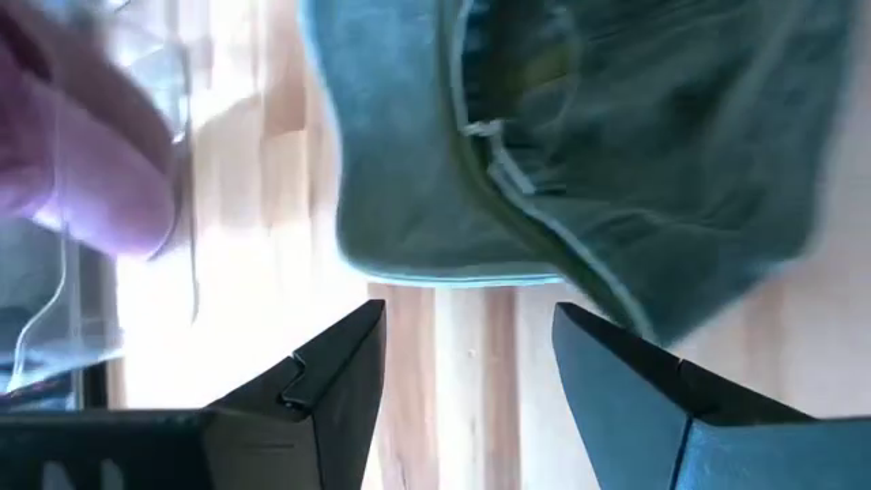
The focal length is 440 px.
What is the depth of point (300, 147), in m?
0.268
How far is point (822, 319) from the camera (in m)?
0.147
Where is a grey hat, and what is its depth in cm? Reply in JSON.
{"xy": [596, 135], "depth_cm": 16.4}
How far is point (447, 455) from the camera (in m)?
0.222
